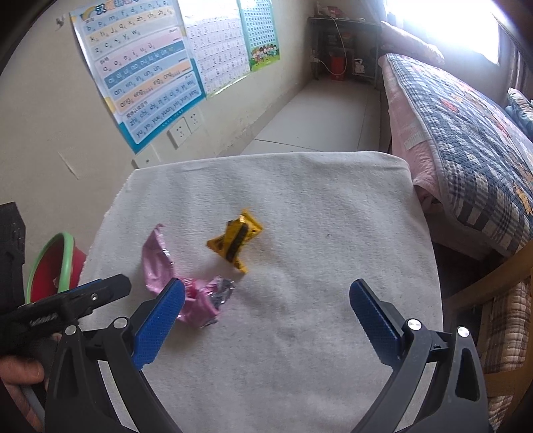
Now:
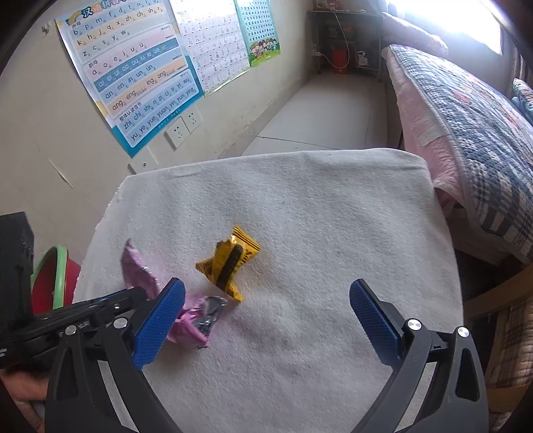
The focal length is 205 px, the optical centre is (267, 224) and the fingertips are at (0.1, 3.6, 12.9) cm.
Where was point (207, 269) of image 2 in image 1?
[217, 245]
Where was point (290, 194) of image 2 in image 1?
[287, 187]
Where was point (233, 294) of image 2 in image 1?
[239, 267]
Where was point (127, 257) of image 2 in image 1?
[152, 240]
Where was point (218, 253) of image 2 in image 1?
[228, 229]
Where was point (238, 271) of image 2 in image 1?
[243, 248]
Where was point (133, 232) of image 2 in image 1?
[144, 219]
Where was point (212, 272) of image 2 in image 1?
[222, 247]
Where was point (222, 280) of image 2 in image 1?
[230, 253]
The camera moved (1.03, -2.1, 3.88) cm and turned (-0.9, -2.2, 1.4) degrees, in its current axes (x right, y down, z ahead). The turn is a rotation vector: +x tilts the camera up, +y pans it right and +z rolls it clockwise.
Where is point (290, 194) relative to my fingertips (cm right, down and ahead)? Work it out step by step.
In image 1: (287, 187)
Lens distortion: small
Without the rotation = (287, 187) rotated by (0.9, 2.2, -1.4) degrees = (294, 183)
Disparity in y = 183 - 194 = -11 px
Pixels from centre = 183 - 224 = -41 px
Depth = (focal length * move down - pixels from centre * move ahead) / disparity = (205 * (-2.1) - (-41) * 3.88) / (-11) = (-430.5 - (-159.08)) / (-11) = -271.42 / (-11) = 24.7 cm
Right of the camera ≈ 2.9 cm
Down from the camera ≈ -3.7 cm
Offset = (right, down, depth) - fingertips = (2.9, -3.7, 24.7) - (0.1, 3.6, 12.9) = (2.8, -7.3, 11.8) cm
Is that point where the fingertips would close? no
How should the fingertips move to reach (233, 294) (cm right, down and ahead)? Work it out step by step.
In image 1: (239, 267)
Lens distortion: too large to triangulate
Estimated depth ≈ 17.2 cm
Right of the camera ≈ -3.0 cm
Down from the camera ≈ 6.2 cm
Offset = (right, down, depth) - fingertips = (-3.0, 6.2, 17.2) - (0.1, 3.6, 12.9) = (-3.1, 2.6, 4.3) cm
Is that point where the fingertips would close? no
